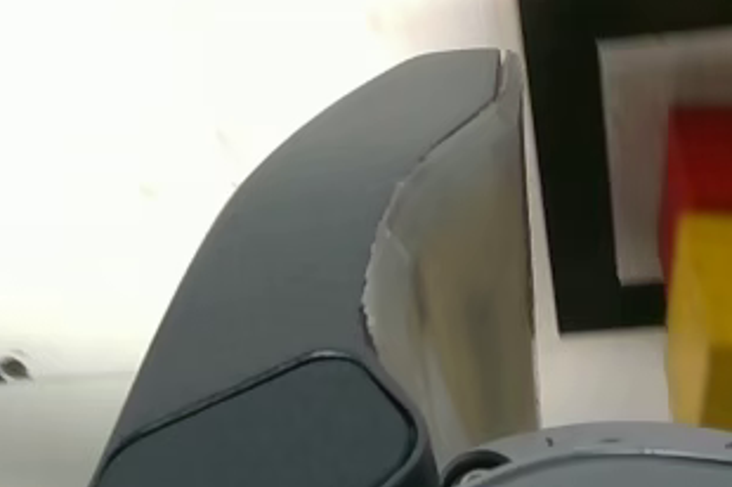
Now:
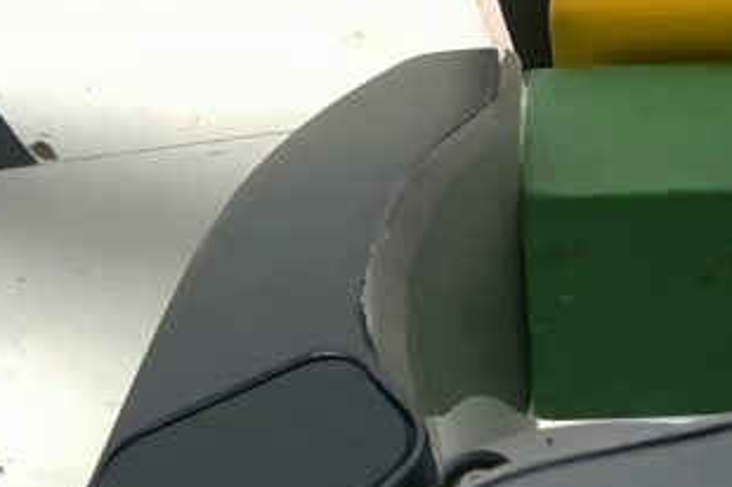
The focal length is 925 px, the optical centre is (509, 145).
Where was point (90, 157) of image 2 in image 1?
[70, 377]
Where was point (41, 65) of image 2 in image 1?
[37, 284]
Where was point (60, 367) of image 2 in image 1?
out of view
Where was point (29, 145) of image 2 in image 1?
out of view
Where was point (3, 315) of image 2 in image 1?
out of view
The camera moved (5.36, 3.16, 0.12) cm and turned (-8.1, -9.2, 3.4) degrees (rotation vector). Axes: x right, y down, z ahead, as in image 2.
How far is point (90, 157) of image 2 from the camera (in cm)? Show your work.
Match in image 1: (70, 377)
Lens distortion: small
With the camera's turn undone = (70, 377) rotated by (8.1, 9.2, -3.4) degrees = (258, 252)
Disparity in x = 258 - 90 = 168 px
Pixels from centre = 258 - 509 = -251 px
Depth = (focal length * move right - pixels from centre * move ahead) / disparity = (925 * 5.36 - (-251) * 0.12) / 168 = (4958 - (-30.12)) / 168 = 4988.12 / 168 = 29.7 cm
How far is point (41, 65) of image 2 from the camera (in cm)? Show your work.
Match in image 1: (37, 284)
Lens distortion: small
With the camera's turn undone = (37, 284) rotated by (8.1, 9.2, -3.4) degrees = (220, 169)
Disparity in x = 220 - 41 = 179 px
Pixels from centre = 220 - 509 = -289 px
Depth = (focal length * move right - pixels from centre * move ahead) / disparity = (925 * 5.36 - (-289) * 0.12) / 179 = (4958 - (-34.68)) / 179 = 4992.68 / 179 = 27.9 cm
